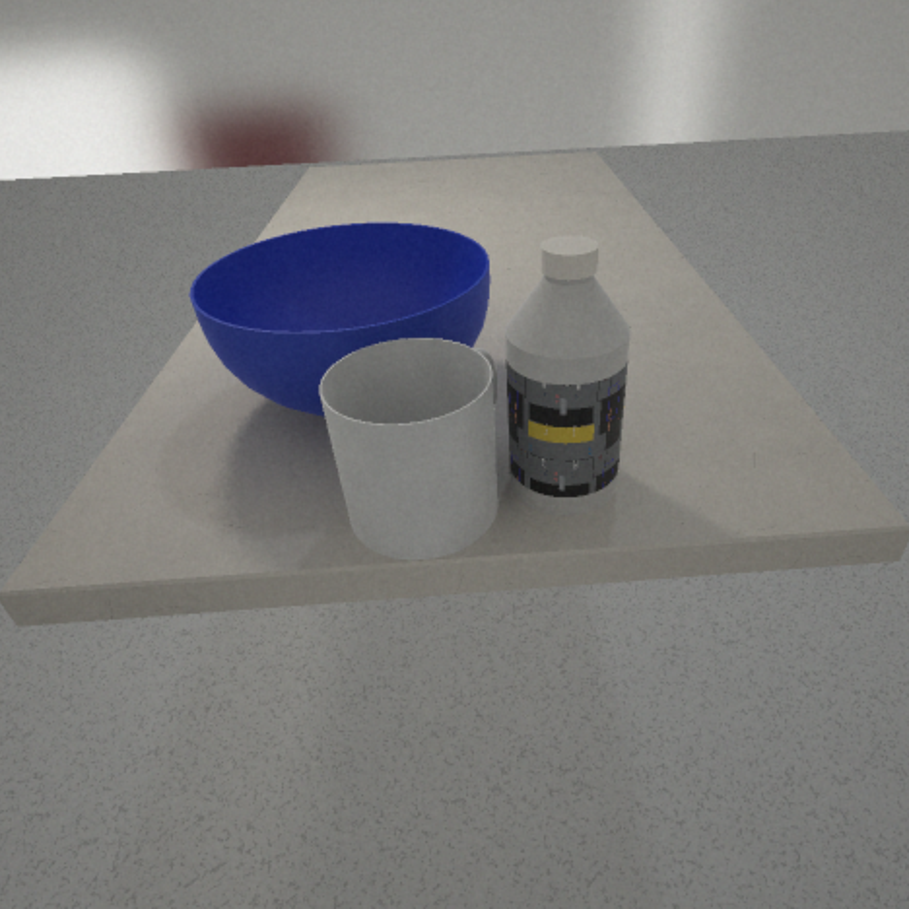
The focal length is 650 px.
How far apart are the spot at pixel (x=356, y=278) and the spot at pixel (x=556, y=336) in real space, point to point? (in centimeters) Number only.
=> 29.7
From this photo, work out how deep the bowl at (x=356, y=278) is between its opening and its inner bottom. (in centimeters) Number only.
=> 9.5
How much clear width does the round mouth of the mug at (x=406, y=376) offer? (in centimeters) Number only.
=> 9.2
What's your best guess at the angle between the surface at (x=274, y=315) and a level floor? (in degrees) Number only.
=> 59
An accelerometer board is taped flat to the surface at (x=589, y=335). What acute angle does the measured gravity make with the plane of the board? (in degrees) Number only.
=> 35
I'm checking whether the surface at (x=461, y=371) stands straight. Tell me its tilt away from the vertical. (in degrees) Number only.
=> 0
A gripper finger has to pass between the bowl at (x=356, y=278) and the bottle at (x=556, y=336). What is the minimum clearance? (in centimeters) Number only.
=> 5.4
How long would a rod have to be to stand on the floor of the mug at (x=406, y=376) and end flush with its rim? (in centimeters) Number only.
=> 9.1
